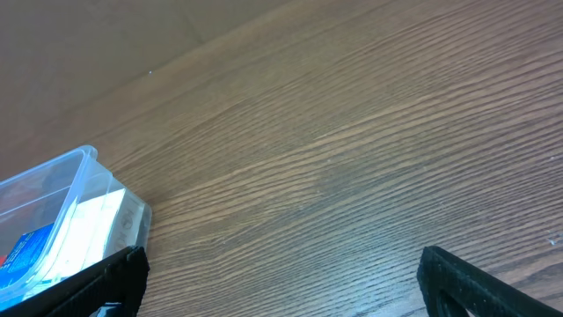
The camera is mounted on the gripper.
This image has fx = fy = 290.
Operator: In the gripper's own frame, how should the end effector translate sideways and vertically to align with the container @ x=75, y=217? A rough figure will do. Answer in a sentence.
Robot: You'd move 21cm left and 11cm down.
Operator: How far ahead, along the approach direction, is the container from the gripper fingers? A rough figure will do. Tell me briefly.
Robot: 17cm along the approach axis.
